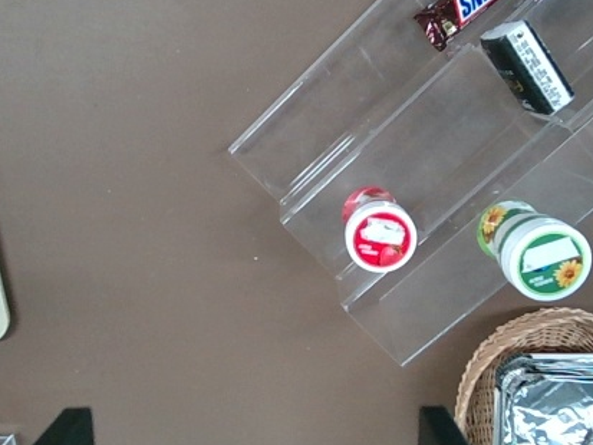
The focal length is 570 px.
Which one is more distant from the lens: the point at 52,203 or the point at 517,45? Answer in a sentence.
Comparing the point at 517,45 and the point at 52,203, the more distant object is the point at 52,203.

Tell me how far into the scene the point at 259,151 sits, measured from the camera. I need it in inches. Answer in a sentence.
The picture puts the point at 259,151 at a depth of 22.6 inches.

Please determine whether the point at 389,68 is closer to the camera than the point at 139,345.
yep

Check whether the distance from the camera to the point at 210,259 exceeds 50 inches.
nope

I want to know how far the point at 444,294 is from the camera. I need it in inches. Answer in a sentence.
In this image, the depth of the point at 444,294 is roughly 20.9 inches.

